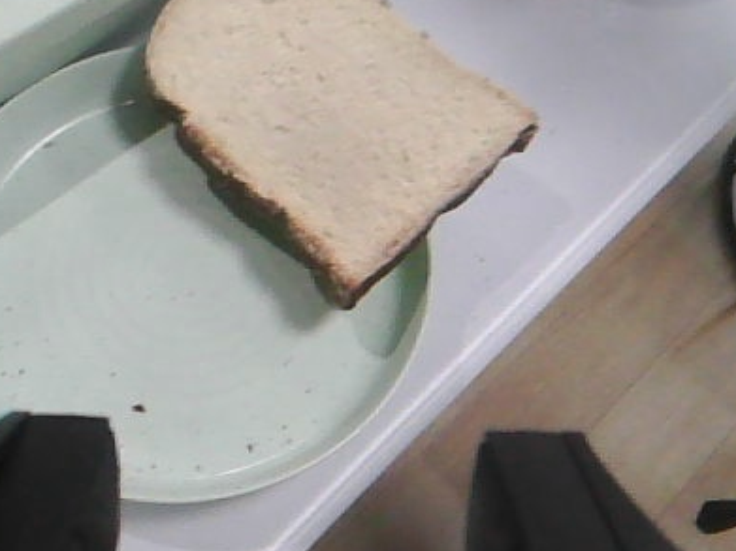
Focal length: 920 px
- dist the surface at <38, 27> to the surface at <230, 296>?
(A) 0.120 m
(B) 0.185 m
- A
- How far is the surface at <405, 175> away from the surface at <701, 209>?
(A) 0.722 m
(B) 1.200 m
- B
- Tell me the distance from the camera to the surface at <701, 209>.
(A) 1.440 m
(B) 0.867 m
(C) 0.521 m
(D) 0.314 m
- A
- Compared with the surface at <462, 198>, is the surface at <546, 36> closer to the camera?
(A) Yes
(B) No
- B
